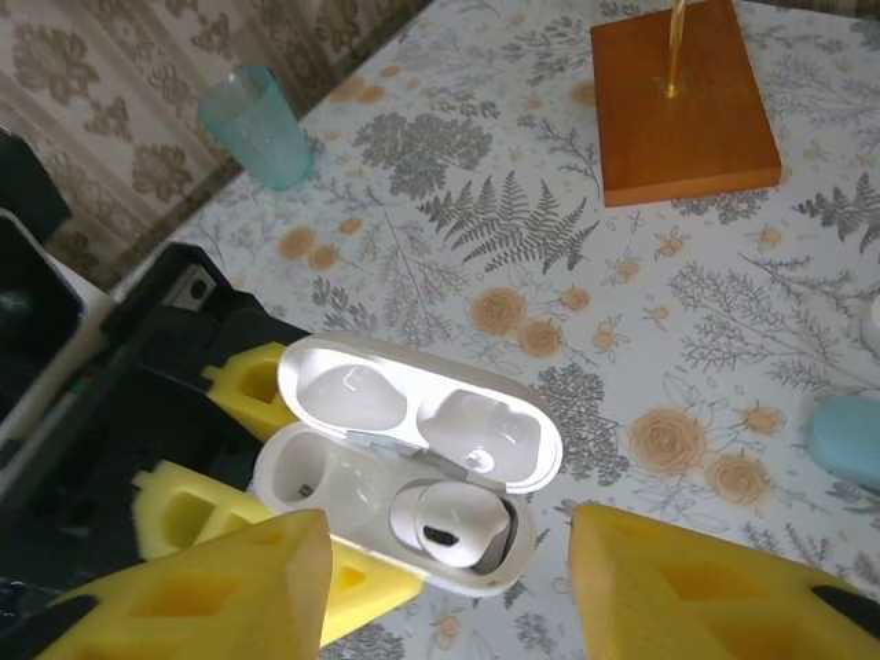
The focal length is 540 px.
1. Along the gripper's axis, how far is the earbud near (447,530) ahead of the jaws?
Roughly 0.7 centimetres
